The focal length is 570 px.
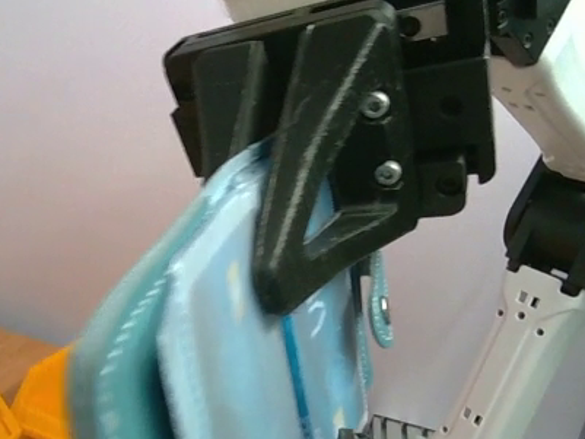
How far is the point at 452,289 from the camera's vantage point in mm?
777

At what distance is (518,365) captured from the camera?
45.4 cm

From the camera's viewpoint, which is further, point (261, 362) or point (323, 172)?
point (323, 172)

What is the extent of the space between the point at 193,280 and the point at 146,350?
19 mm

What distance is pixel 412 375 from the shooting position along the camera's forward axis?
2.673 ft

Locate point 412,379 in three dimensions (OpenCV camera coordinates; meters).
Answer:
(0.169, 0.229, 0.817)

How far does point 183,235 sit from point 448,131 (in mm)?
115

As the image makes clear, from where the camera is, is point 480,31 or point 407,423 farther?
point 407,423

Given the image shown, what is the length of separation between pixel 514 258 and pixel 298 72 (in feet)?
1.20

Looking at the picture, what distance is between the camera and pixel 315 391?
0.470 ft

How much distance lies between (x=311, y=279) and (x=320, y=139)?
33 millimetres

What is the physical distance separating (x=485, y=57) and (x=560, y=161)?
0.29m

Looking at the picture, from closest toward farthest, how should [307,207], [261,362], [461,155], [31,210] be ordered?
1. [261,362]
2. [307,207]
3. [461,155]
4. [31,210]

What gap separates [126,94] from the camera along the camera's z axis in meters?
0.77

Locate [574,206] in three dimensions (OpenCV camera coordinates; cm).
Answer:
(20.7, -0.9, 44.5)

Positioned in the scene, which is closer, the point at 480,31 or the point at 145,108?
the point at 480,31

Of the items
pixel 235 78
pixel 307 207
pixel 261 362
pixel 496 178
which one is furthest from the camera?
pixel 496 178

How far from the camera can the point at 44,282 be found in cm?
84.8

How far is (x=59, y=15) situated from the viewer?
0.76 m

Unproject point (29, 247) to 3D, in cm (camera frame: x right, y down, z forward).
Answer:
(-40.2, 4.2, 83.8)

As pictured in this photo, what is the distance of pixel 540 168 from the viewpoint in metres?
0.47

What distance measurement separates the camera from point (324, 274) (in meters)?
0.14

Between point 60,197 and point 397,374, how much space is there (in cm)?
55.1
